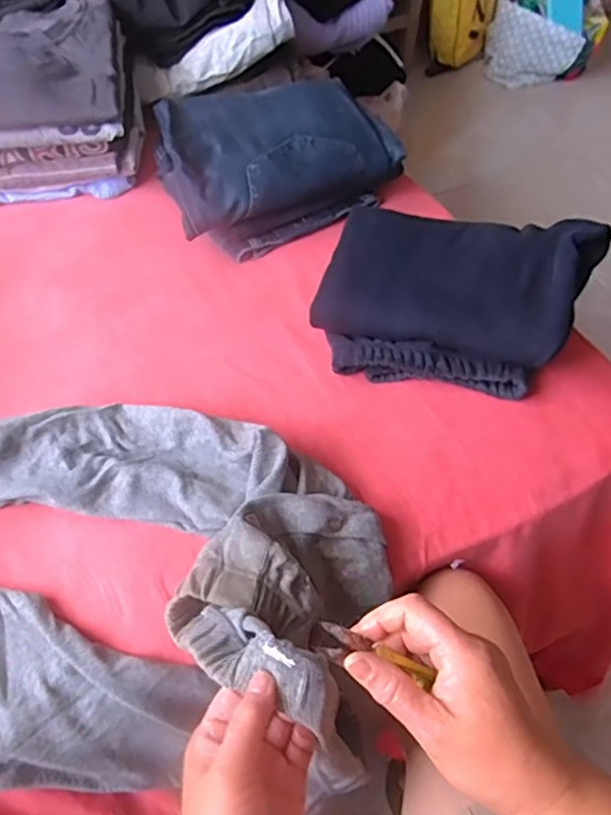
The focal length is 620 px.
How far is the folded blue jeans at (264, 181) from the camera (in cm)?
78.4
